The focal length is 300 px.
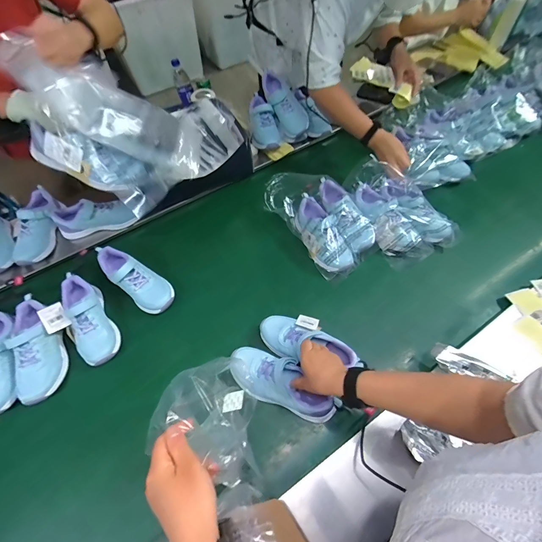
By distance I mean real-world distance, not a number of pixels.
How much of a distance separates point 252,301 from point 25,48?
67.0 cm

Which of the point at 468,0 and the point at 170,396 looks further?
the point at 468,0

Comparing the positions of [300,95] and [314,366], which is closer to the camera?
[314,366]

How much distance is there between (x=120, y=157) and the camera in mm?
621

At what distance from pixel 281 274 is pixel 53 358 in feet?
1.867

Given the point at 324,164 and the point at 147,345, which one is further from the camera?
the point at 324,164

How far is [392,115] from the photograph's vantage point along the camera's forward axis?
1057 mm

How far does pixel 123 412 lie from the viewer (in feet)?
2.318

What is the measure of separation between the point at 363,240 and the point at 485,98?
0.799 m

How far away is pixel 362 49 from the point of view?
4.129ft

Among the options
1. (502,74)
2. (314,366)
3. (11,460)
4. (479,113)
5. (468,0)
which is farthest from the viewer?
(468,0)

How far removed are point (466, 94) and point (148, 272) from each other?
1.271 meters

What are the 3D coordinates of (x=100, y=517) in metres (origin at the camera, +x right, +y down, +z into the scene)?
(-0.336, 0.484, 0.595)

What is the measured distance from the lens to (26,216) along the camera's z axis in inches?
32.41

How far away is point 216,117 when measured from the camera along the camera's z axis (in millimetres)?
1030

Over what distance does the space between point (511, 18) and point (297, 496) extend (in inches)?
98.94

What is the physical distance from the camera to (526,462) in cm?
21.9

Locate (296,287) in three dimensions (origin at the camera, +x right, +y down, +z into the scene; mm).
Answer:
(67, 43, 801)

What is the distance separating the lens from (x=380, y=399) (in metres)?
0.443

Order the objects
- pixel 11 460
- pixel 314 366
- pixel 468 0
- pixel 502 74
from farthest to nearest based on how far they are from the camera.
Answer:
1. pixel 468 0
2. pixel 502 74
3. pixel 11 460
4. pixel 314 366

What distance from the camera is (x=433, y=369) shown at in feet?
2.135

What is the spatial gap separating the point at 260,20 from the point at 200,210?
70.8 centimetres

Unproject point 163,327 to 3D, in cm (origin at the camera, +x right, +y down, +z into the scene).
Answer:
(-28.7, 15.2, 81.1)
